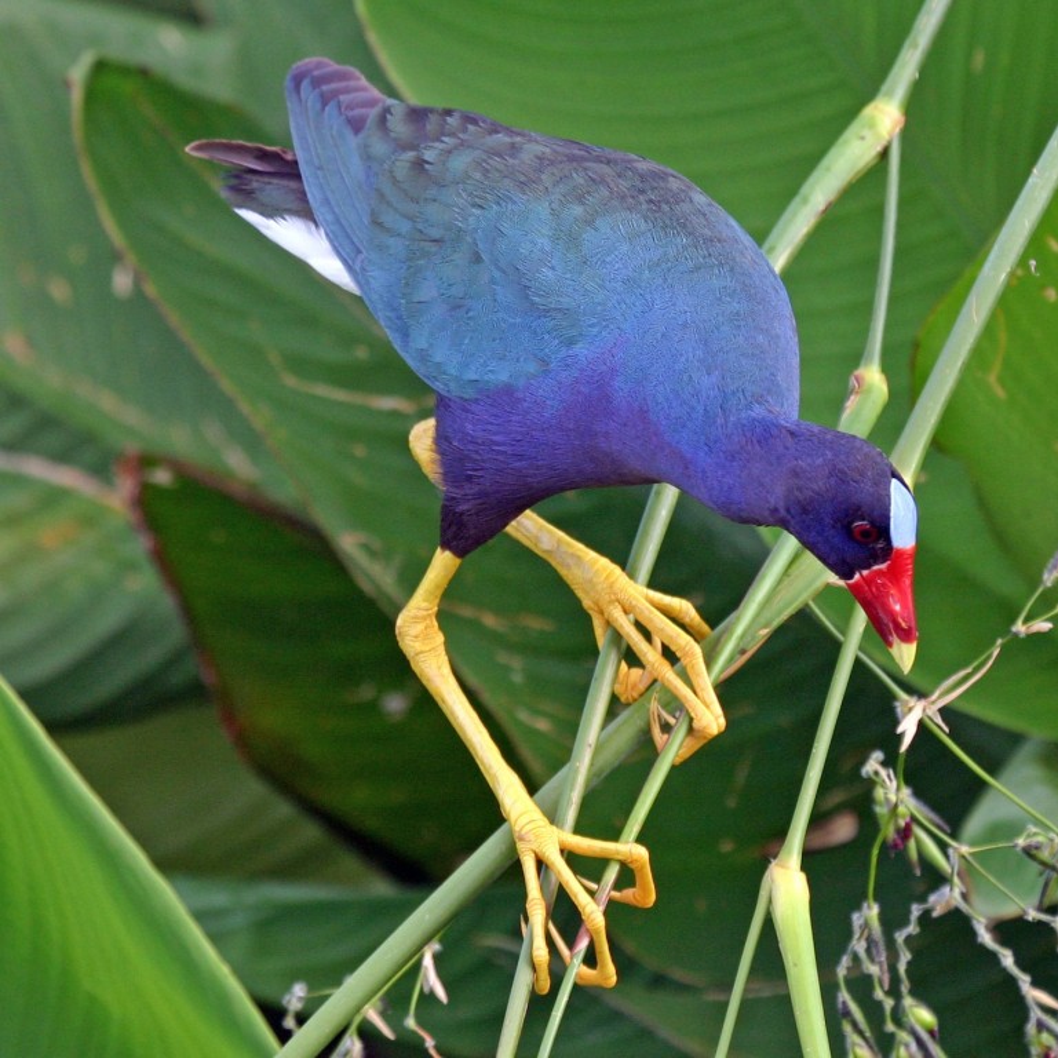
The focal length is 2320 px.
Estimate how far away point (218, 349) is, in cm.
71.4
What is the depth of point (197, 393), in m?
0.90
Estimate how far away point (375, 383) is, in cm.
72.9
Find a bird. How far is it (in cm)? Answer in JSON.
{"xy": [568, 390], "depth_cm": 61.8}
